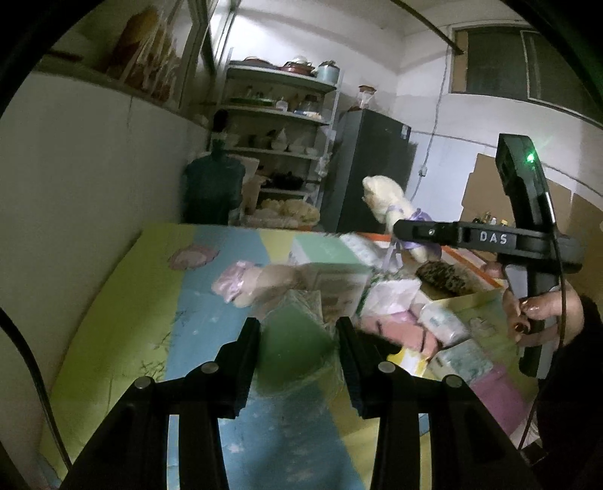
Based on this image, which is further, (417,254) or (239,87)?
(239,87)

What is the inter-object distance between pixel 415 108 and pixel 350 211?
1454 millimetres

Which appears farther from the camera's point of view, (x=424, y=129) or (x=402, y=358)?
(x=424, y=129)

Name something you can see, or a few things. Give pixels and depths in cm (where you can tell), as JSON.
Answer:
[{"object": "clear plastic bag", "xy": [292, 347]}, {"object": "pink-dressed doll", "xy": [249, 283], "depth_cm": 23.8}, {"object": "teddy bear", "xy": [381, 196], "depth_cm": 21.8}, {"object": "cartoon-print mat", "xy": [132, 313], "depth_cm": 20.7}, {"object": "green-white carton", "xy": [324, 256], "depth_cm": 24.2}]

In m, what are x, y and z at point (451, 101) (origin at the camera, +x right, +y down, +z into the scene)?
(1.432, -1.516, 1.402)

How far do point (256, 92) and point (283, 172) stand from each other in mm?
886

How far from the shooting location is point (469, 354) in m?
0.19

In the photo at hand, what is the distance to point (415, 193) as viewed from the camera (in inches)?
80.99

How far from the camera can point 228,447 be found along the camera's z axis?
119 mm

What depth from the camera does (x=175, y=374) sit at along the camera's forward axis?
162 mm

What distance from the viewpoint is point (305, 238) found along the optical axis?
28.4 cm

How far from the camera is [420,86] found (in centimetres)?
171.3

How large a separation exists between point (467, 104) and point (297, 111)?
160.2cm

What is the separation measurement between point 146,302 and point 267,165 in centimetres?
210.7

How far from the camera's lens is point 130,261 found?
0.949 ft

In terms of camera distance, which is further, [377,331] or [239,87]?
[239,87]

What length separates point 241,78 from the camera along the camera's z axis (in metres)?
1.59

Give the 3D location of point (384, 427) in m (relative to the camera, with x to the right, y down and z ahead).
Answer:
(0.025, 0.049, 0.052)
